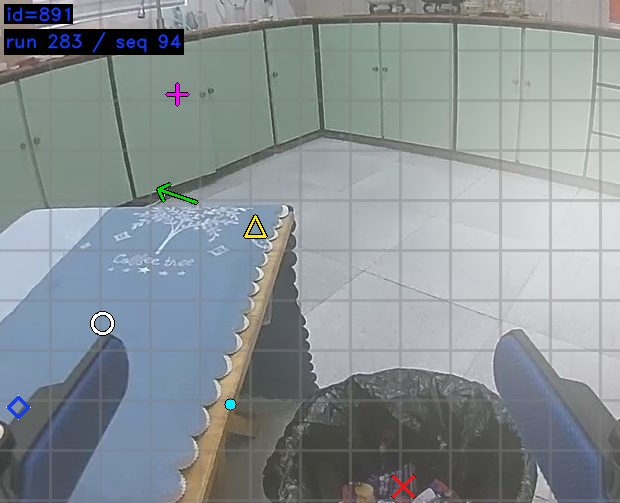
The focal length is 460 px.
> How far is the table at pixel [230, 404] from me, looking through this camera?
40.5 cm.
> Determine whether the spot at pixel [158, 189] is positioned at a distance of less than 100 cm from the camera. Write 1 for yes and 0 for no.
0
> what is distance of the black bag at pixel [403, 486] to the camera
67.0 cm.
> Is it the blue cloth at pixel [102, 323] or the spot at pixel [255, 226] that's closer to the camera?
The blue cloth at pixel [102, 323].
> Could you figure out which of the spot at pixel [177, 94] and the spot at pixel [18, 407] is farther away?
The spot at pixel [177, 94].
